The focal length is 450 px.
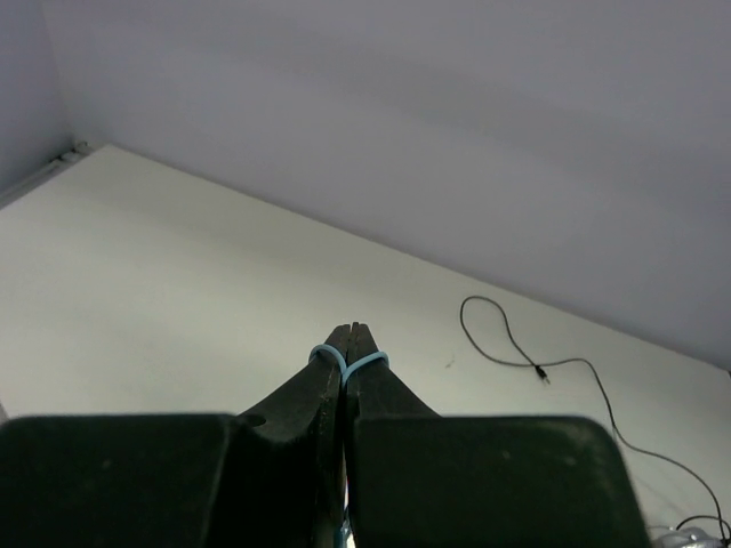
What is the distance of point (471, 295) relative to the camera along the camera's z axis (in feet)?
2.304

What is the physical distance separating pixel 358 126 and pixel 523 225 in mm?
277

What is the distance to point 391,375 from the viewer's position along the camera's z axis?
101 millimetres

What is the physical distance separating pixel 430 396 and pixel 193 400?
27.4cm

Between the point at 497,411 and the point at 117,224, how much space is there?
22.76 inches

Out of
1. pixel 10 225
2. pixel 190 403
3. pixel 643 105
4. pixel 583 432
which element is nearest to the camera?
pixel 583 432

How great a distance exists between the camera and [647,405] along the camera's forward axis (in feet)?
2.043

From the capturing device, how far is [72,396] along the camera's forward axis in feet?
1.496

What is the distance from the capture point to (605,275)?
2.204 ft

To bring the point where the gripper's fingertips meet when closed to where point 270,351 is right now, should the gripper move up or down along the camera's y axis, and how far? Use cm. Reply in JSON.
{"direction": "down", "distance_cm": 7.1}

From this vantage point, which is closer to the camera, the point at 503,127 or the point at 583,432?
the point at 583,432

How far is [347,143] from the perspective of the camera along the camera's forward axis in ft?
2.119

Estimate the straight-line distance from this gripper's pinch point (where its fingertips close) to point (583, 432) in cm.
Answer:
11.8

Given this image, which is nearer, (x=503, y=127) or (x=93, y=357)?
(x=93, y=357)

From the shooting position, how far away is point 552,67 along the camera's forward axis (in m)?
0.517

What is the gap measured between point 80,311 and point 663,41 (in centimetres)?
71.7

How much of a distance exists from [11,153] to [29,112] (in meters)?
0.068

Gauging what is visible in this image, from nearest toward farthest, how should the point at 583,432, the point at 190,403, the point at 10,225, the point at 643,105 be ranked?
the point at 583,432
the point at 190,403
the point at 643,105
the point at 10,225

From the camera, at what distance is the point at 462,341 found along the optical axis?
631 mm

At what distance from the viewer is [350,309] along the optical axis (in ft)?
2.052

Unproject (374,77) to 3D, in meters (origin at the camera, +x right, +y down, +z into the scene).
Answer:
(0.008, -0.257, 0.577)

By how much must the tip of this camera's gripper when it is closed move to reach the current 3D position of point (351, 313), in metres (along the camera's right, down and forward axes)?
(-0.018, 0.030, 0.472)

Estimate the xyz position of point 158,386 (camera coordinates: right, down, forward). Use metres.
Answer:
(-0.227, 0.118, 0.486)

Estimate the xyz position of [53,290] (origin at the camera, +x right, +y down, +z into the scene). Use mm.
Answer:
(-379, 16, 538)

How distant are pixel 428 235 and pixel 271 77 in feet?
1.062

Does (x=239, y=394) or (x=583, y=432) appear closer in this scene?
(x=583, y=432)

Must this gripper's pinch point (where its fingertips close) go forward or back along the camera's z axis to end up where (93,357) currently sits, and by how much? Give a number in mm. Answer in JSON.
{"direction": "forward", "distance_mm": 341}
